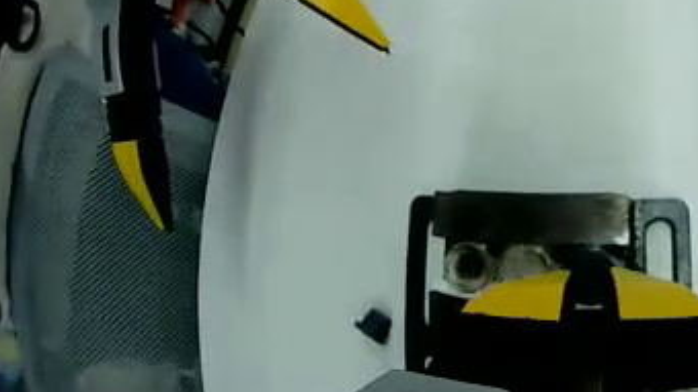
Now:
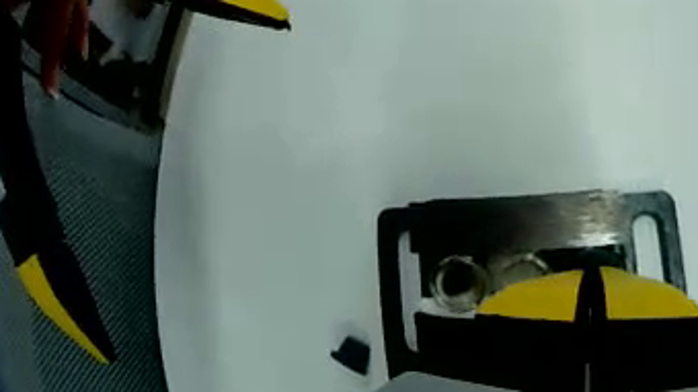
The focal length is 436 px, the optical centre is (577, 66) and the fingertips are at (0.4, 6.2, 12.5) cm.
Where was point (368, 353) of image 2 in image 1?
[389, 325]
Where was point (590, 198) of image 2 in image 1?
[603, 199]
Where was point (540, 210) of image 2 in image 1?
[555, 207]
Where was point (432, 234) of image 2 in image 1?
[453, 222]
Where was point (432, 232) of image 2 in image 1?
[453, 220]
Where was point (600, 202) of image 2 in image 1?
[612, 204]
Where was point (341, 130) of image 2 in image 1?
[391, 117]
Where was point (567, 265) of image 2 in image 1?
[571, 262]
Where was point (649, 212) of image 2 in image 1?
[664, 218]
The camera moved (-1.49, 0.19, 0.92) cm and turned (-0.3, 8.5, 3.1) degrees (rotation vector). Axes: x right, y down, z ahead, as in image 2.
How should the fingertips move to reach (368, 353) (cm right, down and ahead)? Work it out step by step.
Same point in image 1: (389, 325)
Lens distortion: too large to triangulate
Depth by eye ≈ 15.1 cm
Right of the camera ≈ -9.6 cm
Down from the camera ≈ 13.1 cm
From the fingertips = (right, down, depth) − fingertips = (-9.6, 13.1, 15.1) − (0.4, 6.2, 12.5) = (-10.0, 6.9, 2.6) cm
Between the fingers? no
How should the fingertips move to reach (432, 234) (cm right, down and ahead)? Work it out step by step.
Same point in image 1: (453, 222)
Lens distortion: too large to triangulate
Depth by eye ≈ 14.1 cm
Right of the camera ≈ -5.2 cm
Down from the camera ≈ 6.0 cm
From the fingertips = (right, down, depth) − fingertips = (-5.2, 6.0, 14.1) − (0.4, 6.2, 12.5) = (-5.6, -0.2, 1.6) cm
Between the fingers? no
